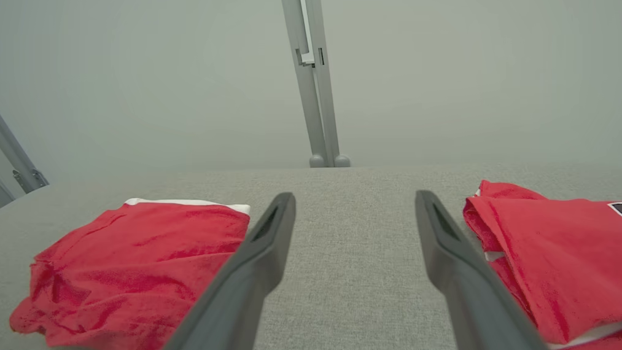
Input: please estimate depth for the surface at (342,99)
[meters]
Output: I'd say 0.704 meters.
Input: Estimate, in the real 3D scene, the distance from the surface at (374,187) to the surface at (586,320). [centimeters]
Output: ~26.1 centimeters
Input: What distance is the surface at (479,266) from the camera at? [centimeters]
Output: Around 7.1 centimeters.
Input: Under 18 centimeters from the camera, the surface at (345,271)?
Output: Nope.
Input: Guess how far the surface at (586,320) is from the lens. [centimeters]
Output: Looks like 17.2 centimeters.
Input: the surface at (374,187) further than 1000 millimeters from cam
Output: Nope.
